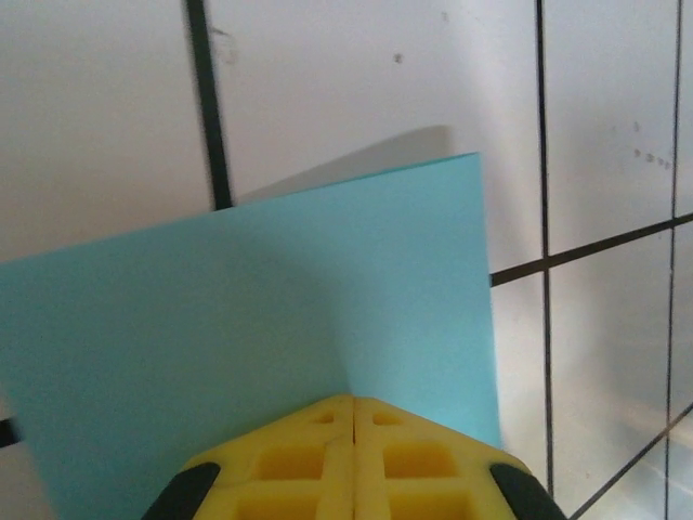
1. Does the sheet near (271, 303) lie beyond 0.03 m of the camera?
Yes
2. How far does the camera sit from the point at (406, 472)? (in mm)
72
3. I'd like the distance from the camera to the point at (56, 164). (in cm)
6.2
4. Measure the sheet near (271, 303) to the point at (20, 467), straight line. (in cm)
4.4
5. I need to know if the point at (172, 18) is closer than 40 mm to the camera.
No
